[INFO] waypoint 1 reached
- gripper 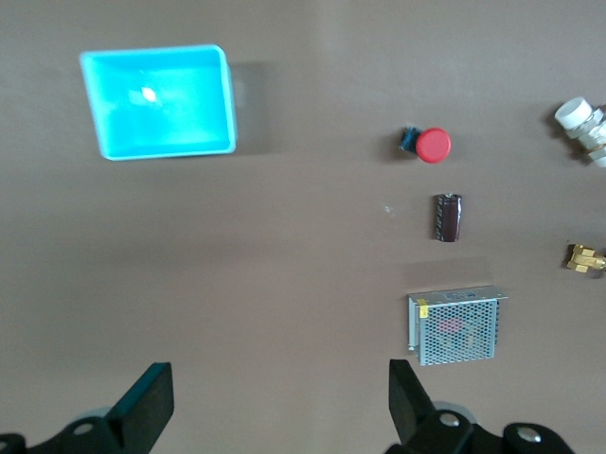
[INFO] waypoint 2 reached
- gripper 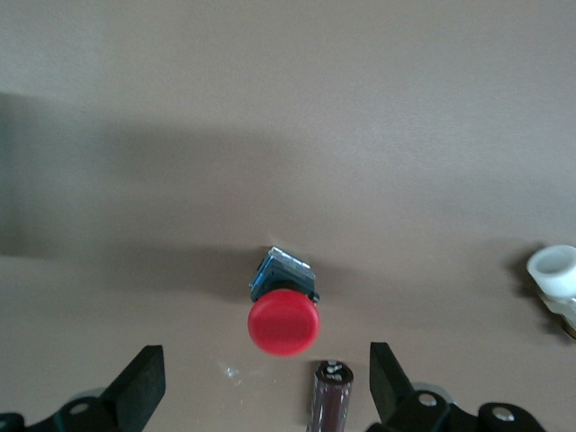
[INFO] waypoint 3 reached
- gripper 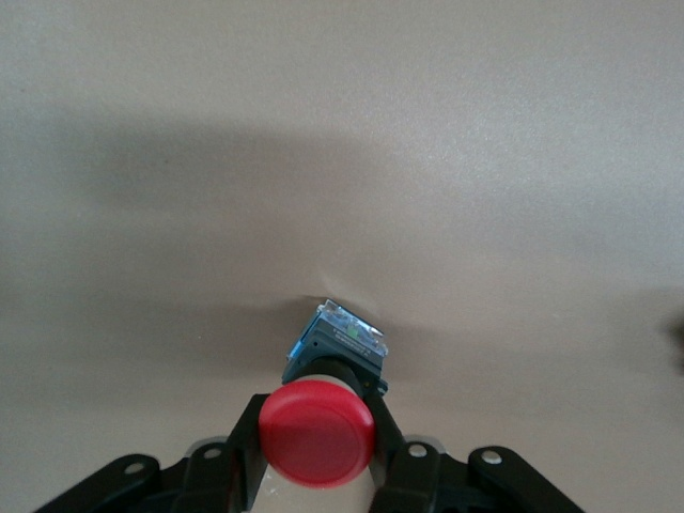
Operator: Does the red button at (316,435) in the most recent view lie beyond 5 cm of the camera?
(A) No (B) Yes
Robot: (B)
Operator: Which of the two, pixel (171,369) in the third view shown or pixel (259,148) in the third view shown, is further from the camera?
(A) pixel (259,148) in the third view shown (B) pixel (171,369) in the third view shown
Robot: (B)
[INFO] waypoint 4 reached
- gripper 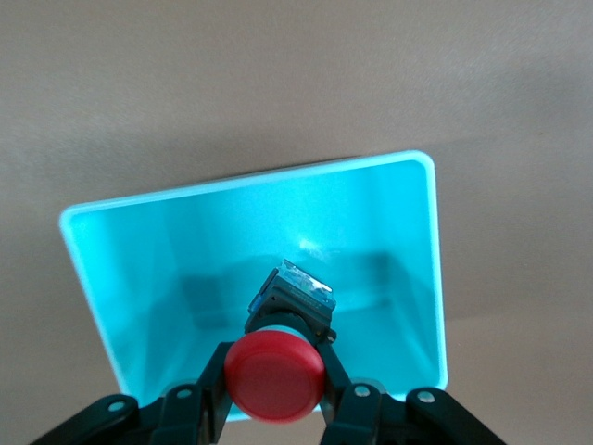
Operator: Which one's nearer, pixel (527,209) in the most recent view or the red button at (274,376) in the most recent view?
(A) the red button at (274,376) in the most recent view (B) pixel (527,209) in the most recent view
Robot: (A)
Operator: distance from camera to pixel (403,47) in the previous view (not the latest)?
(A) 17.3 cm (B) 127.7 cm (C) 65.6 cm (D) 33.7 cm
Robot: (A)
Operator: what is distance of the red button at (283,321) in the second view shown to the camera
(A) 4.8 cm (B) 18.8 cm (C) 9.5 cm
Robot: (B)
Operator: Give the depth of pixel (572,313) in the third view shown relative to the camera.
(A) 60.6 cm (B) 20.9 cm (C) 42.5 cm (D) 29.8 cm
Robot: (B)
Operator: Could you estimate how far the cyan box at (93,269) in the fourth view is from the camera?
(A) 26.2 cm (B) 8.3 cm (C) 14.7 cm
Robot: (C)
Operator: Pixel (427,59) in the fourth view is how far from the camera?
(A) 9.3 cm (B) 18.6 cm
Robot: (B)
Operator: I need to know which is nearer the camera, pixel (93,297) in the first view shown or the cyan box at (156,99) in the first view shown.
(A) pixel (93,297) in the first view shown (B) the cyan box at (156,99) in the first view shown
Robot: (B)
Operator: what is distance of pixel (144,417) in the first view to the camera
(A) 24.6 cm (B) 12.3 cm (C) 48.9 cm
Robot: (B)
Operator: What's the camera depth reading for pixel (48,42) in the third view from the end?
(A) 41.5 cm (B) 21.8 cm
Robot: (B)
